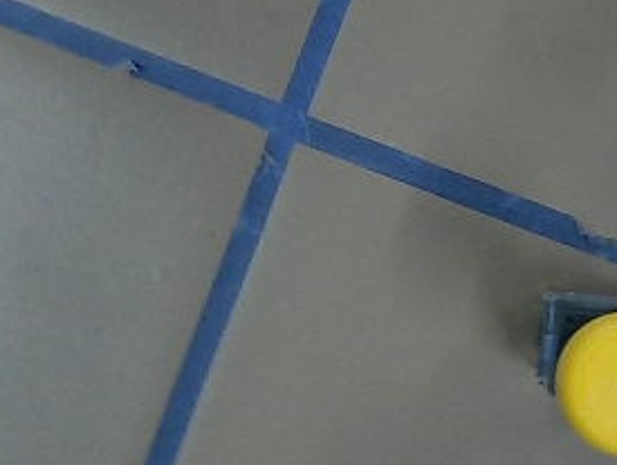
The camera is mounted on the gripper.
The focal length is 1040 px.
What is the direct line distance between the spot at (x=187, y=189) and the spot at (x=438, y=367)? [meters] 0.107 meters
I'd like the distance from the camera to the spot at (x=169, y=380). [meters] 0.376 meters
So how far away from us is the spot at (x=173, y=95) in this picture? [meters] 0.368 meters
